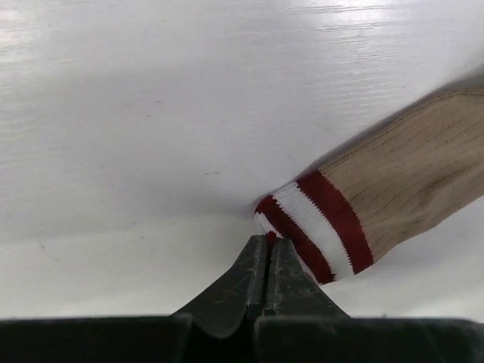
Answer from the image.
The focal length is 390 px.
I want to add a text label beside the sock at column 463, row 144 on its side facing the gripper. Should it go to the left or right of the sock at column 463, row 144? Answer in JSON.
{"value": "left"}

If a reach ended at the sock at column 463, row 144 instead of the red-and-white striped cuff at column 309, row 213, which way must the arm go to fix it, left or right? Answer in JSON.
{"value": "left"}

